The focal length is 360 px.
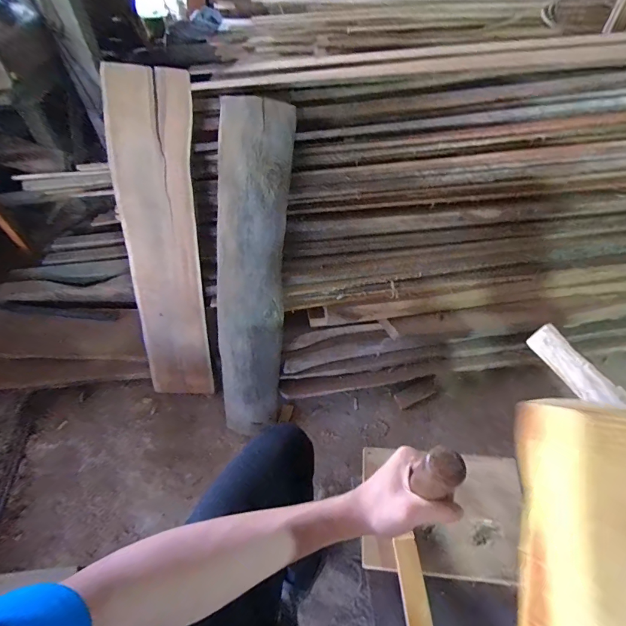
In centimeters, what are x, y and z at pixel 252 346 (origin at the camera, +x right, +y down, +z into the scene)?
(-19.3, 10.8, 116.4)

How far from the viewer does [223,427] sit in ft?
4.242

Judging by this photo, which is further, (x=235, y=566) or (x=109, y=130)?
(x=109, y=130)

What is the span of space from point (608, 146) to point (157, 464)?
1.803 m

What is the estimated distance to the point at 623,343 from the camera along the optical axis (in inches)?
53.82

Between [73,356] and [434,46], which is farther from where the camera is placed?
[434,46]

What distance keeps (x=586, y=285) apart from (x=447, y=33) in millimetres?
1389

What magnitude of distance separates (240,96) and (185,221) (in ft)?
1.283

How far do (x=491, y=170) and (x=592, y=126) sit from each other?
1.052ft

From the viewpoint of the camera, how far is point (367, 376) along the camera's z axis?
1313 mm

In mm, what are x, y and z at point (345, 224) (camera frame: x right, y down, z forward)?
(107, -296, 1215)

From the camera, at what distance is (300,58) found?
1850mm

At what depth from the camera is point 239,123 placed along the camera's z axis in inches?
40.55

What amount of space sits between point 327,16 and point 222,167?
4.037ft

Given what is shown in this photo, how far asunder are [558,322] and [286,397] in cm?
100.9

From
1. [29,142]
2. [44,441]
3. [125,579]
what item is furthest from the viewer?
[29,142]

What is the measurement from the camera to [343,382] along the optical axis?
1309 mm

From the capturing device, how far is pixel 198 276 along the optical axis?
3.879 feet

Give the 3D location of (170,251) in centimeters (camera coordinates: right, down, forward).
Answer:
(-45.5, -19.6, 116.1)

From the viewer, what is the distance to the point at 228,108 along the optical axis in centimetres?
102.1

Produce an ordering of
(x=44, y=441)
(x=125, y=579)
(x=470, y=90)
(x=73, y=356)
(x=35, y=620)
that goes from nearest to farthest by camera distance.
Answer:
(x=35, y=620), (x=125, y=579), (x=470, y=90), (x=44, y=441), (x=73, y=356)

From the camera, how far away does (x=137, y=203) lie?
3.513 ft

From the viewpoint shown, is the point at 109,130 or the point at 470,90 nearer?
the point at 109,130
